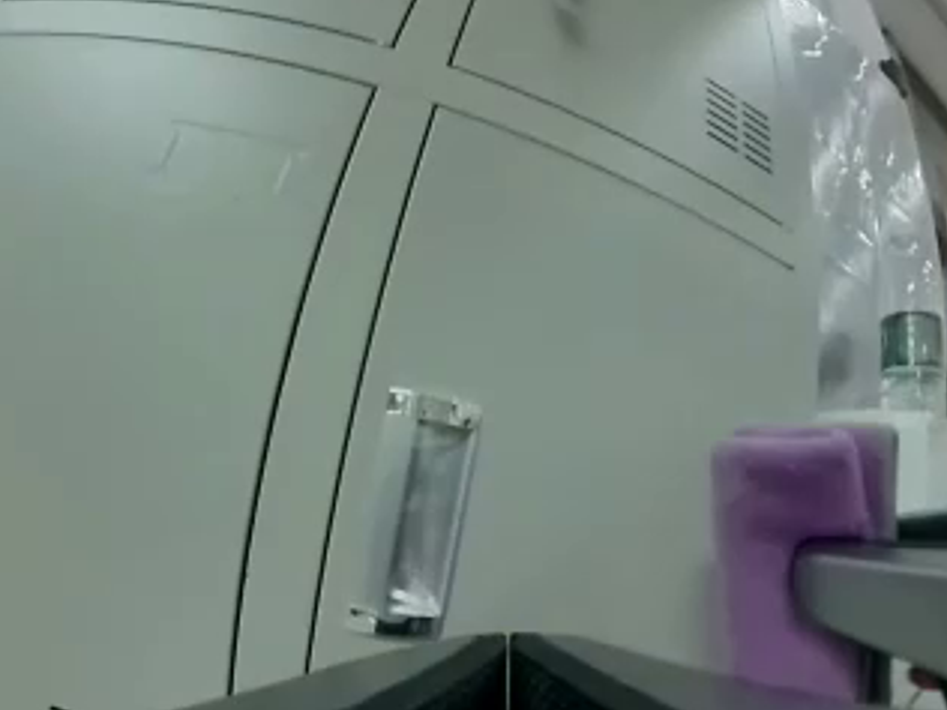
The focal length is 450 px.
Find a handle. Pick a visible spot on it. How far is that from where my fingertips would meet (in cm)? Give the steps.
Where the fingertips would meet: pixel (529, 612), depth ≈ 11.0 cm
Handle: pixel (424, 459), depth ≈ 19.3 cm
Ahead = object depth − fingertip depth = 19.3 − 11.0 = 8.3 cm
Right of the fingertips ≈ -4.0 cm
Down from the fingertips ≈ -3.0 cm
Distance = √(ahead² + right² + down²) = √(8.3² + (-4.0)² + (-3.0)²) = 9.7 cm
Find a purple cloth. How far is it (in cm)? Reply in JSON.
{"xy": [789, 486], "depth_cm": 12.8}
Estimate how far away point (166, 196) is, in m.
0.163
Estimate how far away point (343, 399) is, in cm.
18.3
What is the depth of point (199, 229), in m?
0.167
